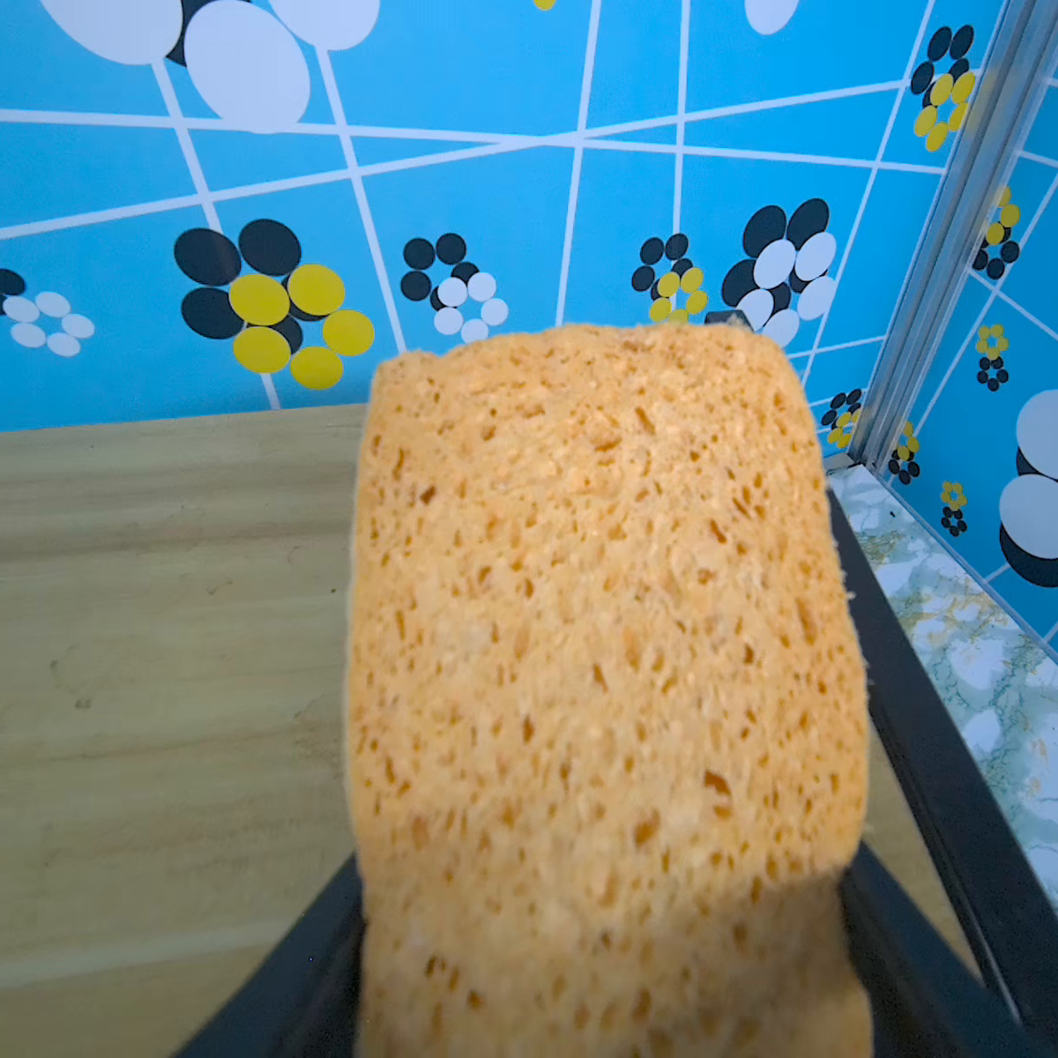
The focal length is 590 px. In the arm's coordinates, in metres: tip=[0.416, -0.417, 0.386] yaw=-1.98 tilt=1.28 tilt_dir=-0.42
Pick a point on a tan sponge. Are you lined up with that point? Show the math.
Tan sponge: at (605, 733)
Spot straight below the gripper: (606, 834)
Gap right in the image ~ -0.001 m
Gap up in the image ~ 0.000 m
Image right, in the arm's axes = (cos(yaw), sin(yaw)) = (cos(-1.98), sin(-1.98)) = (-0.398, -0.917)
Image up, in the arm's axes = (-sin(yaw), cos(yaw)) = (0.917, -0.398)
Move = gap right * image right + gap up * image up = -0.001 * (-0.398, -0.917) + 0.000 * (0.917, -0.398) = (0.000, 0.001) m
Target = tip + move = (0.416, -0.417) + (0.000, 0.001) = (0.416, -0.416) m
Length of the move = sqrt(0.000**2 + 0.001**2) = 0.001 m
Lined up (within 0.02 m)? 0.001 < 0.02, so yes
